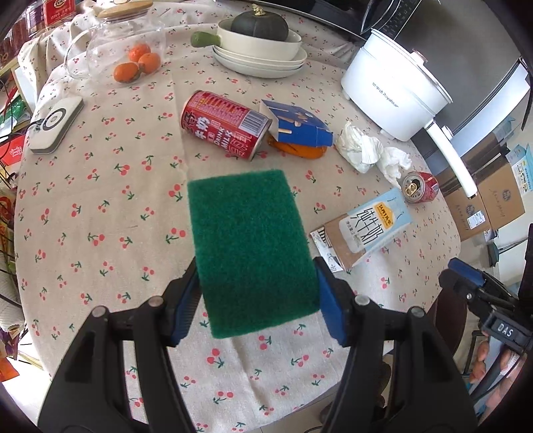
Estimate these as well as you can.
- If I'm looking through this camera, how far away is the red can near (227, 124)?
1: 283 mm
2: 177 mm
- 2
- I'd like to know the width of the green-and-yellow sponge near (248, 246).
1: 87 mm
2: 58 mm
- 2
- Figure out whether the blue box near (295, 124) or the green-and-yellow sponge near (248, 246) is nearer the camera.
1: the blue box
2: the green-and-yellow sponge
- 2
